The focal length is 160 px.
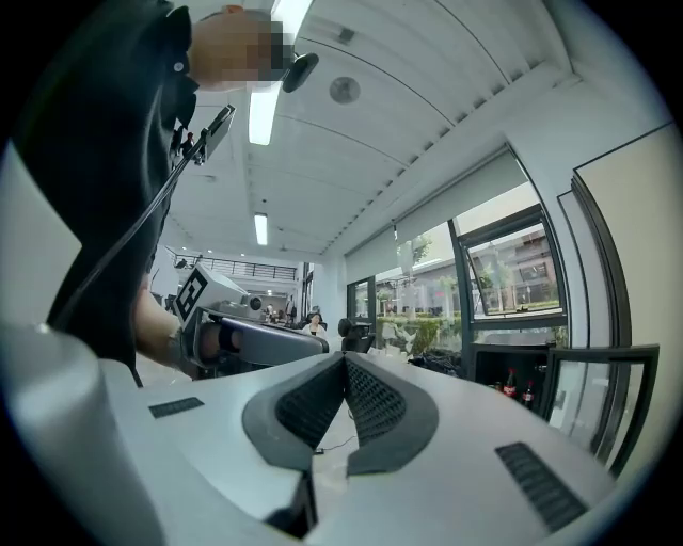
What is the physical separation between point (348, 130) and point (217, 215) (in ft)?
8.55

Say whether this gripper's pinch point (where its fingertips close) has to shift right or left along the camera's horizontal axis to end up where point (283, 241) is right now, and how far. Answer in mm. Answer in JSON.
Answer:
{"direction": "left", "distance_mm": 1452}

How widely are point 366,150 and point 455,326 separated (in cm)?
216.4

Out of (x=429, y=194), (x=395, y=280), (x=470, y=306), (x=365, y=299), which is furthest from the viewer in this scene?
(x=365, y=299)

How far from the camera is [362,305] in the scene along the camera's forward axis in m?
3.18

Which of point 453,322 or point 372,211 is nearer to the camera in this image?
point 453,322

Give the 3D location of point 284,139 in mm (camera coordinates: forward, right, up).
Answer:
(1371, -628, 1405)

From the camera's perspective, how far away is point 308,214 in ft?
9.13

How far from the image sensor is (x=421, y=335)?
6.164ft

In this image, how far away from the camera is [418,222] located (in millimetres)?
1949

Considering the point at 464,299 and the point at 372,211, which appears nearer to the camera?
the point at 464,299

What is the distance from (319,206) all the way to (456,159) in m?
2.03

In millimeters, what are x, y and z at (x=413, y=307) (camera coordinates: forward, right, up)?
(2059, 940, -485)

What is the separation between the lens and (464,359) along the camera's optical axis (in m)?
1.24

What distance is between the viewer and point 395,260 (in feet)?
7.65

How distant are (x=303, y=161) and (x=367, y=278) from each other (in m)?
2.18

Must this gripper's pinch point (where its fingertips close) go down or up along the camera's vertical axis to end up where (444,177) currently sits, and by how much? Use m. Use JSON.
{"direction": "up", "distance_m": 1.105}

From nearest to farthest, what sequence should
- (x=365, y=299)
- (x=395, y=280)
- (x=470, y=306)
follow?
(x=470, y=306) → (x=395, y=280) → (x=365, y=299)

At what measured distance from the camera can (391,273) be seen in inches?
98.79

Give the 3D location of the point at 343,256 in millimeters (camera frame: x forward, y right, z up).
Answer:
(3854, -17, 368)

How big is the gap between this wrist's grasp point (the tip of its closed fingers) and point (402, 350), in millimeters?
2388

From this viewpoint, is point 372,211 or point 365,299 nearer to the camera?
point 372,211

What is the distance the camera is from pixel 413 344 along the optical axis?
195.1 centimetres

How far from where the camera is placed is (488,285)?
1.26m

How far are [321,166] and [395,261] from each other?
1642mm

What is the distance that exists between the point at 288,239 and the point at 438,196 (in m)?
3.12

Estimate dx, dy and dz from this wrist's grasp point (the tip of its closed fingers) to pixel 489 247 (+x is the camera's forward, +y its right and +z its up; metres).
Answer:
(1.159, 1.435, 0.288)
